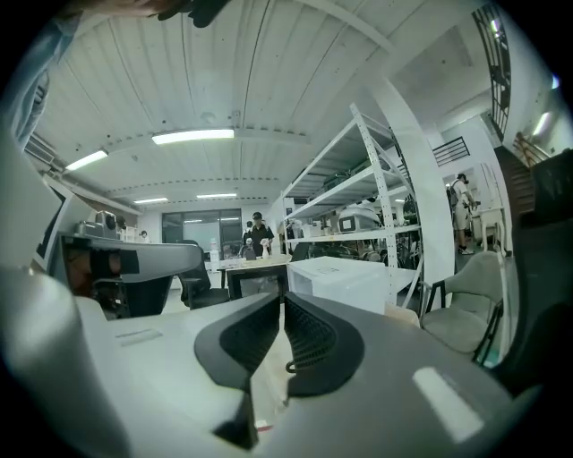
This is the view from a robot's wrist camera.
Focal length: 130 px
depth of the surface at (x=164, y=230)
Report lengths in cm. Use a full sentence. From the lens, the surface at (x=164, y=230) is about 411.2 centimetres away.
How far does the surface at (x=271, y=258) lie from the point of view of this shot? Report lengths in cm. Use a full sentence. From where the picture was taken, the surface at (x=271, y=258) is about 209.9 centimetres away.
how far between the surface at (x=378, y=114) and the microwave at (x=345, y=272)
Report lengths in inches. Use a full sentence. The segment joining the surface at (x=378, y=114) and the microwave at (x=345, y=272) has a length of 102.3 inches.
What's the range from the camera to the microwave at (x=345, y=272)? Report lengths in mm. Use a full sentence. The microwave at (x=345, y=272) lies at roughly 439 millimetres from the camera.
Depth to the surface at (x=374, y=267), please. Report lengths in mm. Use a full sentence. The depth of the surface at (x=374, y=267) is 432 millimetres.
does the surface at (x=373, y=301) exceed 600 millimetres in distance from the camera No
